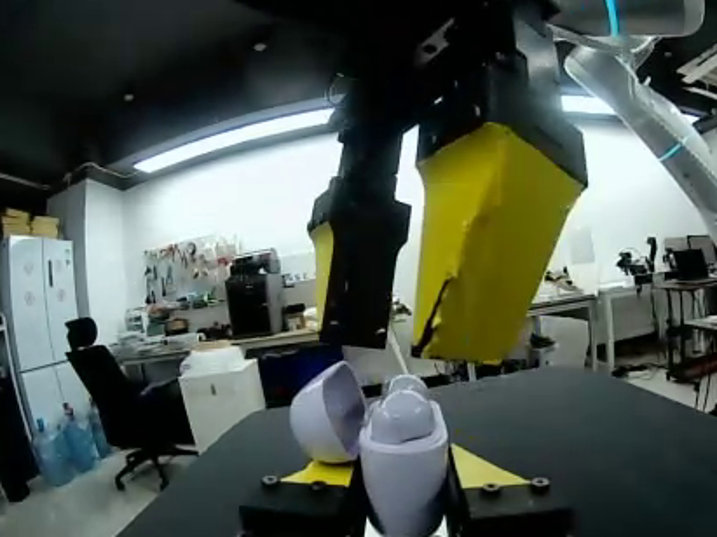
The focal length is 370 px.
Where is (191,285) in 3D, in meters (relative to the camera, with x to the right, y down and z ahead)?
(-1.612, 0.121, 3.279)

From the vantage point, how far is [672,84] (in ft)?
7.916

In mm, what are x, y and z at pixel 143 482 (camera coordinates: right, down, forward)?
(-1462, 1302, 1798)

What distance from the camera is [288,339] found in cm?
257.3

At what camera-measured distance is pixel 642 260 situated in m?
2.379

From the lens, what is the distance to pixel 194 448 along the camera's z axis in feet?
7.004

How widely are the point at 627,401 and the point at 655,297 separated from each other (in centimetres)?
330.6

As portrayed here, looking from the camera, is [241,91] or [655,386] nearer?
[655,386]

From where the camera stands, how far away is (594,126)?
118.74 inches

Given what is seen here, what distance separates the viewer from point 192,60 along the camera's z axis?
107.56 inches

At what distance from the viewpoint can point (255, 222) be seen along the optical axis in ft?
10.776

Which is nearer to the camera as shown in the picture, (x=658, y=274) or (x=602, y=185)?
(x=658, y=274)

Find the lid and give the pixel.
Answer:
[325,407]

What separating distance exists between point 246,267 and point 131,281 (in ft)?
5.464

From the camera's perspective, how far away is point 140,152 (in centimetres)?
305.1

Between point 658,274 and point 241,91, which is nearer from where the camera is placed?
point 658,274

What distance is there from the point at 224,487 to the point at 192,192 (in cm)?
356.3

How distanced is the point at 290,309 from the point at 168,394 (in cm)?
120.9
